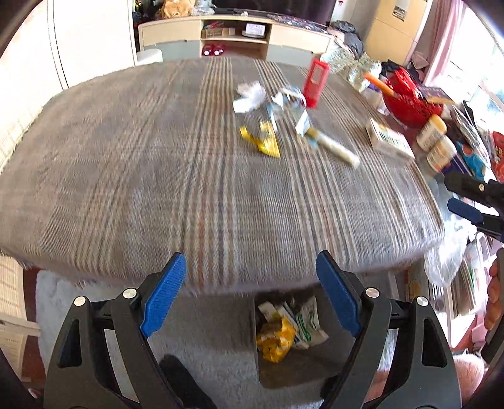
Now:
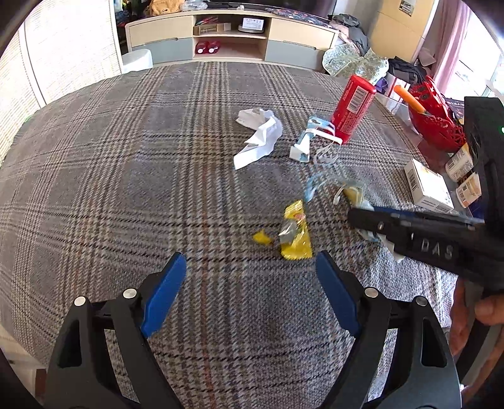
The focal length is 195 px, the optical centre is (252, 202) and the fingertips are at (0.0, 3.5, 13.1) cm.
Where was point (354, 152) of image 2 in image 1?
[321, 113]
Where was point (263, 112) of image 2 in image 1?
[253, 83]
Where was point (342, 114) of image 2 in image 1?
[308, 85]
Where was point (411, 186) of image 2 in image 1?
[370, 136]
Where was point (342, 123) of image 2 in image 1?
[308, 91]
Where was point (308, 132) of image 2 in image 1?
[282, 92]
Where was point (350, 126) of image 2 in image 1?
[314, 93]
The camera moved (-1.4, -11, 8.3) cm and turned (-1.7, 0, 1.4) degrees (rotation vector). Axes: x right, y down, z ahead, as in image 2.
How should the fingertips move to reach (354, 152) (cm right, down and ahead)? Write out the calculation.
In image 1: (321, 113)
Lens distortion: too large to triangulate
Estimated depth ≈ 22.5 cm
Right of the camera ≈ 13.4 cm
Down from the camera ≈ -6.6 cm
From the fingertips = (right, down, depth) - fingertips = (13.4, -6.6, 22.5) - (0.0, 3.5, 13.1) = (13.4, -10.1, 9.4) cm
Between the fingers? no
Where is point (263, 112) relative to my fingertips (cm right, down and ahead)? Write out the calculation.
In image 1: (253, 83)
Lens distortion: too large to triangulate
Estimated depth ≈ 19.0 cm
Right of the camera ≈ 1.2 cm
Down from the camera ≈ -9.5 cm
From the fingertips = (right, down, depth) - fingertips = (1.2, -9.5, 19.0) - (0.0, 3.5, 13.1) = (1.2, -13.0, 5.9) cm
Between the fingers? no
